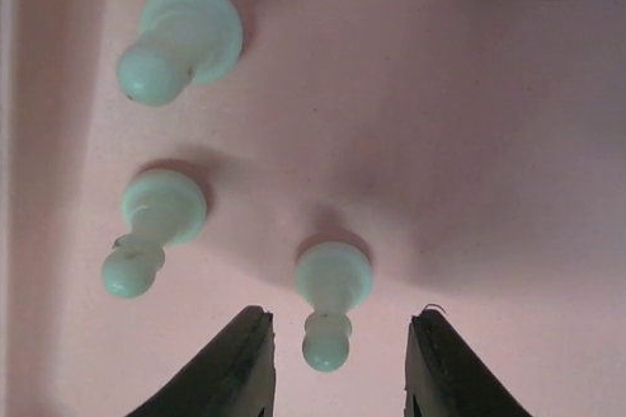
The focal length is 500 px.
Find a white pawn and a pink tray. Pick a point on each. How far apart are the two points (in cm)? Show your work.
White pawn: at (163, 202), depth: about 8.9 cm
Pink tray: at (532, 158), depth: about 8.9 cm
Difference across the image: about 6.7 cm
Depth difference = 8.9 - 8.9 = 0.0 cm
Distance = sqrt(difference across the image^2 + depth difference^2) = sqrt(6.7^2 + 0.0^2) = 6.7 cm
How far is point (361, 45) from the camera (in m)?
0.08
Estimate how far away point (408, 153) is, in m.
0.09
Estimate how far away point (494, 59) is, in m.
0.08
